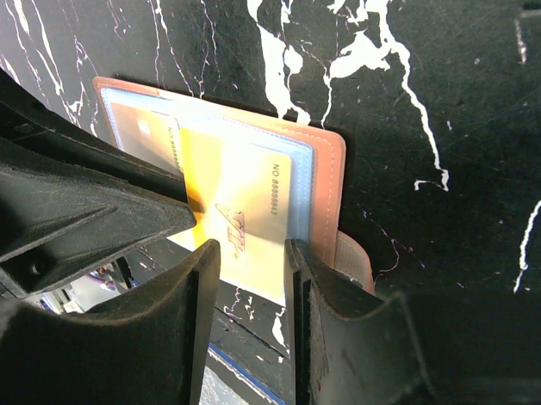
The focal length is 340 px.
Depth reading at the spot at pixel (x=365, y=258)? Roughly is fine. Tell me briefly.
Roughly 13 cm.

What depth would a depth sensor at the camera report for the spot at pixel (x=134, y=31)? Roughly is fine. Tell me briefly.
Estimated at 16 cm.

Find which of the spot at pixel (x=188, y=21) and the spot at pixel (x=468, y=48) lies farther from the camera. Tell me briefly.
Farther: the spot at pixel (x=188, y=21)

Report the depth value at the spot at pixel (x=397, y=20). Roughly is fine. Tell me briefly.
9 cm or so.

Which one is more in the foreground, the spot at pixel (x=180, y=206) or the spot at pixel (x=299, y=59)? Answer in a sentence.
I'd say the spot at pixel (x=299, y=59).

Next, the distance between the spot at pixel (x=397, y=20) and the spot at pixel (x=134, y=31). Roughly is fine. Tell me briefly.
~13 cm

